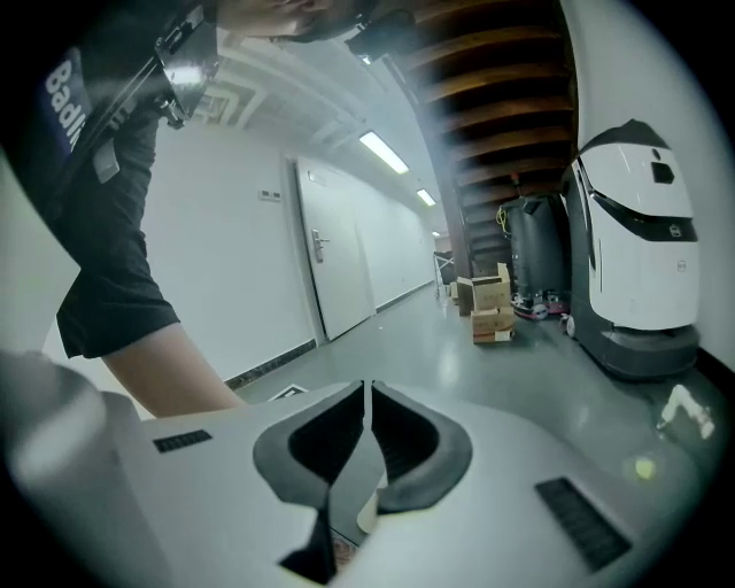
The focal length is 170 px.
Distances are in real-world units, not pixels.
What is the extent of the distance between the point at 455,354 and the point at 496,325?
344 millimetres

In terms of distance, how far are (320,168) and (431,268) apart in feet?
13.310

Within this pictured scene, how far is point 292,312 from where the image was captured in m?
1.494

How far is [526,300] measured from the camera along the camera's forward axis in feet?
4.009

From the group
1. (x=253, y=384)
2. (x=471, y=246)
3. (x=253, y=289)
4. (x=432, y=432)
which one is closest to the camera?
(x=432, y=432)

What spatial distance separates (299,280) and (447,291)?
8.054 ft

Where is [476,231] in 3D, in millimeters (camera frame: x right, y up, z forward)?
(1408, 827, 1965)

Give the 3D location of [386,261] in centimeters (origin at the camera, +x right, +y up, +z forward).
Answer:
(32.0, 57.0, 287.5)

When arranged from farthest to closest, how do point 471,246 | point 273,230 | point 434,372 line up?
point 471,246 > point 273,230 > point 434,372

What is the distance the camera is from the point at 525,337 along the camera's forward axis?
3.098 ft

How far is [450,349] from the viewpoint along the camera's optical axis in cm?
109.8

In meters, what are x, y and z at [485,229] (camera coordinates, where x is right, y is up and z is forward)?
(1.507, 0.846, 1.896)

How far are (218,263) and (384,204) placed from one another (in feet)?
9.121

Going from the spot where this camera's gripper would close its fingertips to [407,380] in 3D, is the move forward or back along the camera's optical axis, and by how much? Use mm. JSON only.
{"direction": "forward", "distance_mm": 780}

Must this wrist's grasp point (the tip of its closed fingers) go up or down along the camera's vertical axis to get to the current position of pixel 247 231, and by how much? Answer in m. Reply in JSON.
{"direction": "up", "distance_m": 0.567}

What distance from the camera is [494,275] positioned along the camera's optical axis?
225.0cm

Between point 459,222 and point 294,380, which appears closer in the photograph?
point 294,380

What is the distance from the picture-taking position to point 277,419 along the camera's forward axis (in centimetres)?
6.0

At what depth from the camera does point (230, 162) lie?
1.014m

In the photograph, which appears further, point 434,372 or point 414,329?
point 414,329

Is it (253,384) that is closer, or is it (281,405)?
(281,405)

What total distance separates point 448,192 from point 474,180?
0.922 ft

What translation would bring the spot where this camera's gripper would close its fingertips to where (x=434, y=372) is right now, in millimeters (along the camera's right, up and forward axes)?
(386, -385, 790)

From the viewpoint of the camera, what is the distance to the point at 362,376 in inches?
40.24

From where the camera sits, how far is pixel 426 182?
11.429 ft

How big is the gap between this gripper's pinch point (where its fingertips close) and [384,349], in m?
1.294

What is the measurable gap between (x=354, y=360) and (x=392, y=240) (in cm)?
242.5
